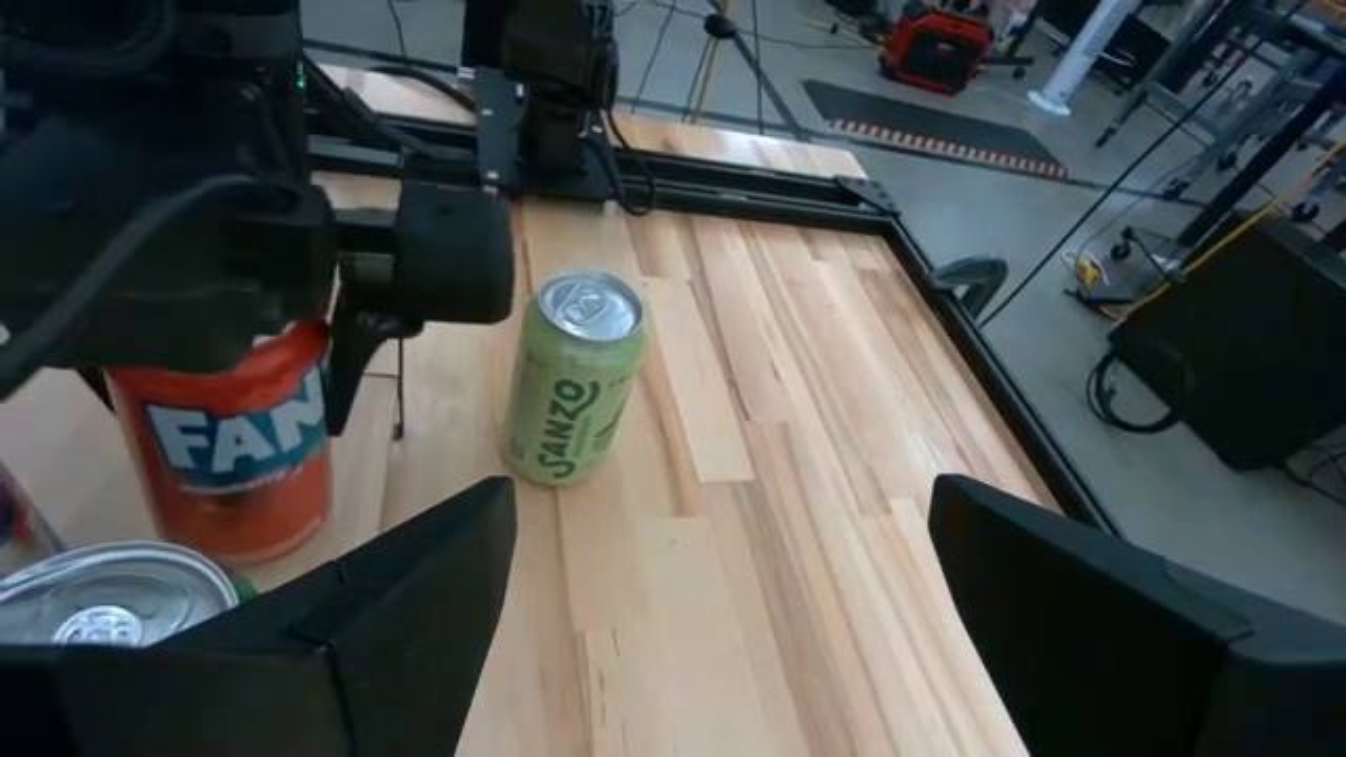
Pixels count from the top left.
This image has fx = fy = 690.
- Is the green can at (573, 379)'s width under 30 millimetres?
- no
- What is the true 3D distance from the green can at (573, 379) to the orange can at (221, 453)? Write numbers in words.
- one hundred fifty-five millimetres
